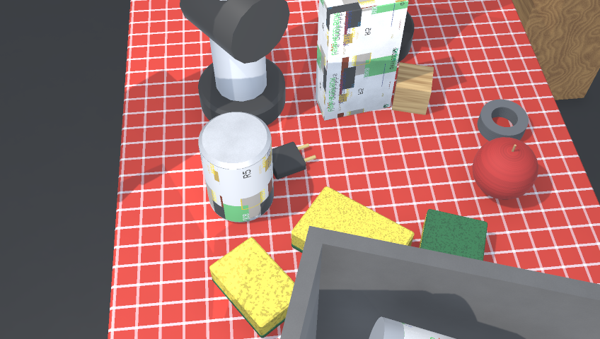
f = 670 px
[request] Given the sponge at (254,285) and the cube at (412,88), return the one farther from the camera.
[reply] the cube
[request] depth from camera for the surface at (43,185)
[reply] 162.3 centimetres
[request] I'm wondering how far the cube at (412,88) is from the box at (357,54).
[reply] 9.6 centimetres
